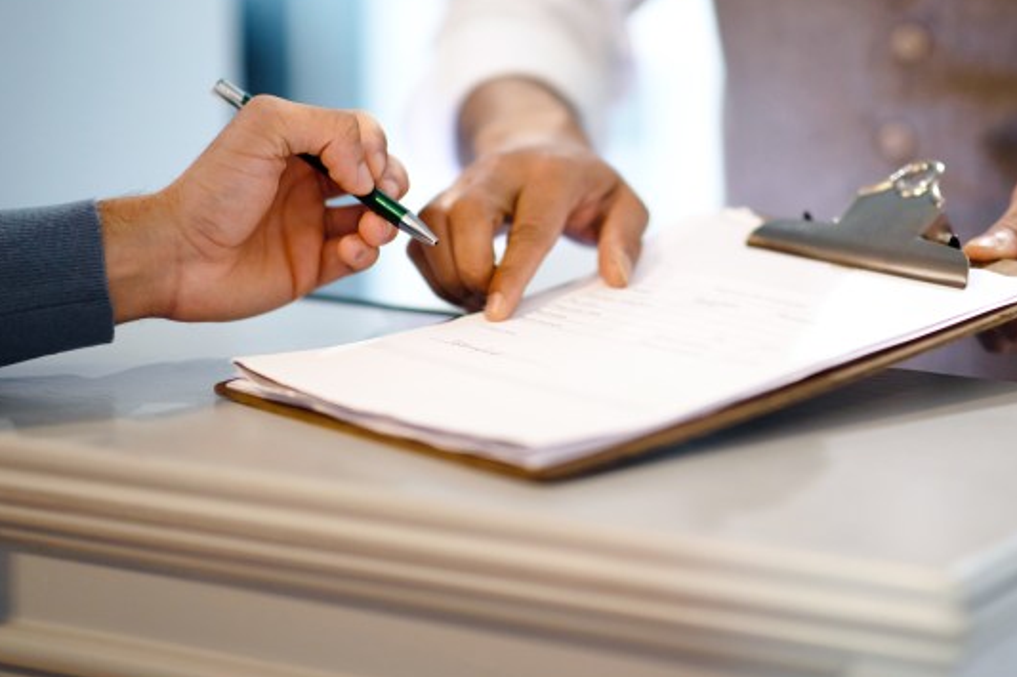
Q1. Camera distance of the pen at (369, 199)?
A1. Around 90.3 centimeters

Q2. Depth of the clipboard from the viewer?
A2. Around 92.8 centimeters

